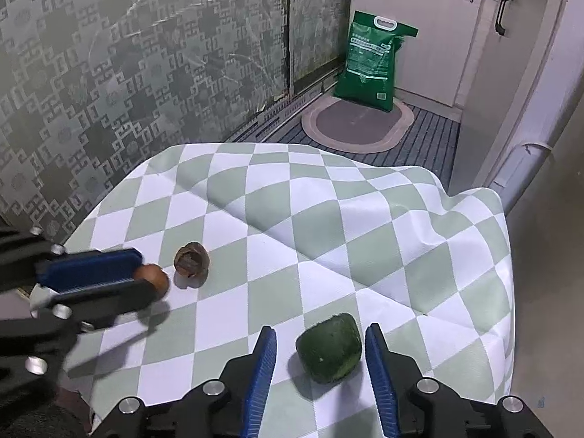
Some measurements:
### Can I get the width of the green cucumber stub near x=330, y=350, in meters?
0.028 meters.

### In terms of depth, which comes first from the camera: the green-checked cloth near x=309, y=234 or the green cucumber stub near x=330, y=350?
The green cucumber stub.

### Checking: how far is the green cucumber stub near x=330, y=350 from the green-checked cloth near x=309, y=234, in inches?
3.0 inches.

